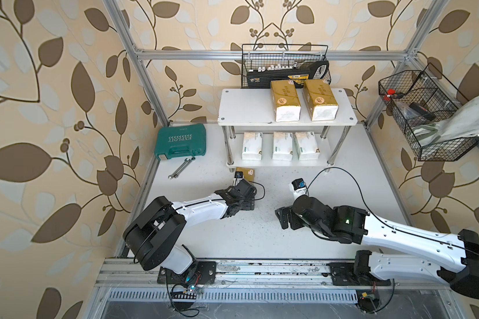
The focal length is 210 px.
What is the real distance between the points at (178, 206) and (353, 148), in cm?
94.0
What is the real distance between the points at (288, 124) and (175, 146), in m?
0.602
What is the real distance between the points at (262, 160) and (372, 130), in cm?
72.9
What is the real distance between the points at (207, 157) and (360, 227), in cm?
78.7
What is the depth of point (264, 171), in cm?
103.4
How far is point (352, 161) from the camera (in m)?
1.067
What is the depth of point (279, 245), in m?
0.821
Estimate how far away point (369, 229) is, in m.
0.485
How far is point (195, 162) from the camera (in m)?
1.071
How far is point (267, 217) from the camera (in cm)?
88.9
